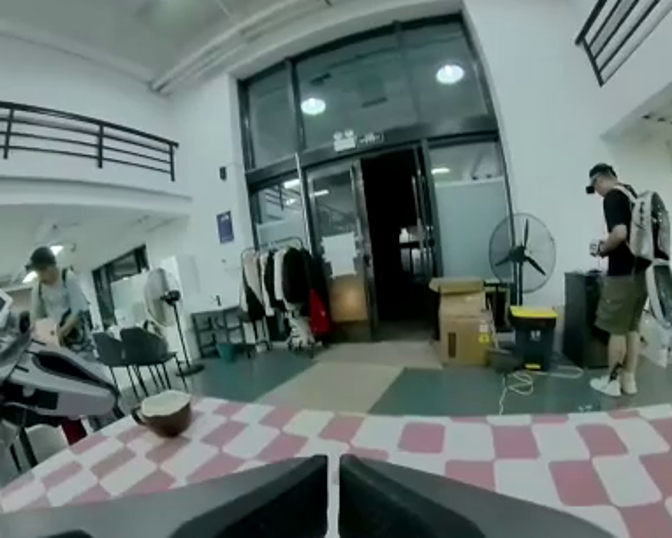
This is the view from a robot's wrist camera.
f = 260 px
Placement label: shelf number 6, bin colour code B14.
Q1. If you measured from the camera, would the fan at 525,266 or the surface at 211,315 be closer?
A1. the fan at 525,266

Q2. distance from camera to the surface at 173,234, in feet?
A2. roughly 14.3 feet

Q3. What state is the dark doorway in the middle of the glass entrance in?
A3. It is open

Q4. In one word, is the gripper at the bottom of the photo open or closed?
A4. Closed

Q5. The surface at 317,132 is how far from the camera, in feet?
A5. roughly 12.5 feet

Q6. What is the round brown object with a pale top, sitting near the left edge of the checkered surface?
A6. It looks like a brown bowl or cup with a pale top.

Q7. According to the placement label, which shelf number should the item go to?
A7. Shelf number 6

